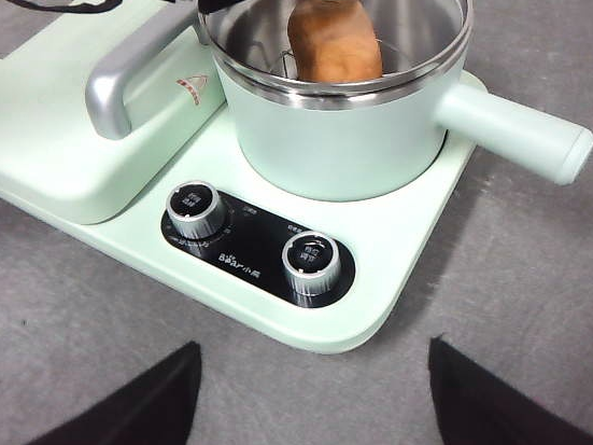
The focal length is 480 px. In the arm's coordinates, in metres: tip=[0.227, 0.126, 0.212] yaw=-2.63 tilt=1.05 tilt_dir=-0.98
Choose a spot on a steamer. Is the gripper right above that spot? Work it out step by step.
Steamer: at (336, 144)
Going straight down, the gripper lands: below the picture
Offset right in the picture ~ 0.003 m
Offset up in the picture ~ 0.162 m
Picture right, in the arm's axes = (cos(yaw), sin(yaw)) = (cos(-2.63), sin(-2.63)) = (-0.872, -0.490)
Picture up, in the arm's axes = (-sin(yaw), cos(yaw)) = (0.490, -0.872)
Move = offset right * picture right + offset up * picture up = 0.003 * (-0.872, -0.490) + 0.162 * (0.490, -0.872) = (0.077, -0.143) m
Goal = tip + move = (0.227, 0.126) + (0.077, -0.143) = (0.304, -0.017) m
Length of the move = sqrt(0.077**2 + (-0.143)**2) = 0.162 m
Lined up (within 0.02 m)? 0.162 >= 0.02, so no
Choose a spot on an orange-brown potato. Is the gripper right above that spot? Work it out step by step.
Orange-brown potato: at (334, 42)
Going straight down, the gripper lands: below the picture
Offset right in the picture ~ 0.005 m
Offset up in the picture ~ 0.216 m
Picture right, in the arm's axes = (cos(yaw), sin(yaw)) = (cos(-2.63), sin(-2.63)) = (-0.872, -0.490)
Picture up, in the arm's axes = (-sin(yaw), cos(yaw)) = (0.490, -0.872)
Move = offset right * picture right + offset up * picture up = 0.005 * (-0.872, -0.490) + 0.216 * (0.490, -0.872) = (0.101, -0.191) m
Goal = tip + move = (0.227, 0.126) + (0.101, -0.191) = (0.328, -0.065) m
Length of the move = sqrt(0.101**2 + (-0.191)**2) = 0.216 m
Lined up (within 0.02 m)? 0.216 >= 0.02, so no
